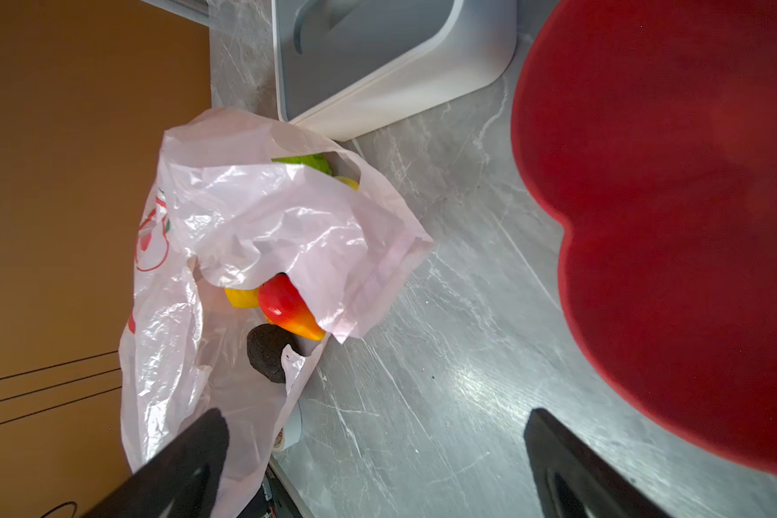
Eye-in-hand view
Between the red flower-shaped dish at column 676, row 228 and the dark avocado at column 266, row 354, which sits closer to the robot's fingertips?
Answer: the red flower-shaped dish
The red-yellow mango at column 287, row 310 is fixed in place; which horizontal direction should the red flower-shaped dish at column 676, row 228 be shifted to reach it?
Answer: left
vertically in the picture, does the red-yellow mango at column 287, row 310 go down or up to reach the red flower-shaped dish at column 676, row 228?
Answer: up
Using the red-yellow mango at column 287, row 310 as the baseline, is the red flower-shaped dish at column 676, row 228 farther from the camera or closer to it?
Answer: closer
